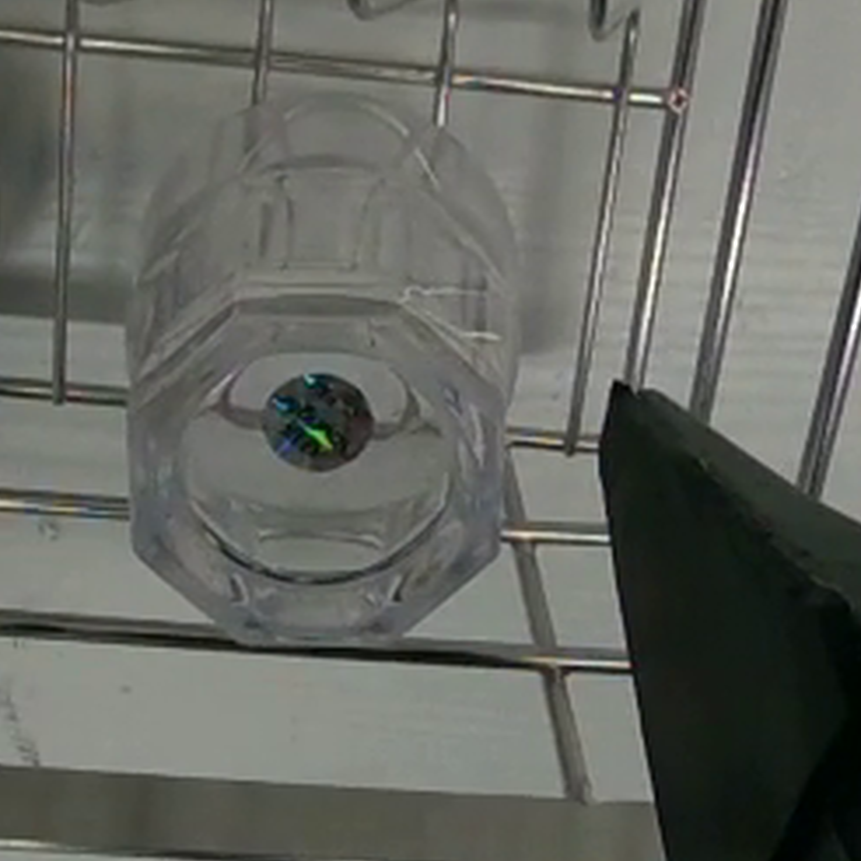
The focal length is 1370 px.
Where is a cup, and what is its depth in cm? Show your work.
Position in the image: (327, 274)
Endpoints: (131, 367), (512, 367)
Apparent size = 512 - 131 = 381 px
True size ≈ 4.7 cm
Distance from the camera = focal length · true size / apparent size = 1370 · 4.7 / 381 = 16.9 cm
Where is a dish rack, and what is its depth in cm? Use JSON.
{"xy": [428, 824], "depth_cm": 17.1}
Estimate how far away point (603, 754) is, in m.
0.292
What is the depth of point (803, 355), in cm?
26.6
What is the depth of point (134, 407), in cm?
16.9
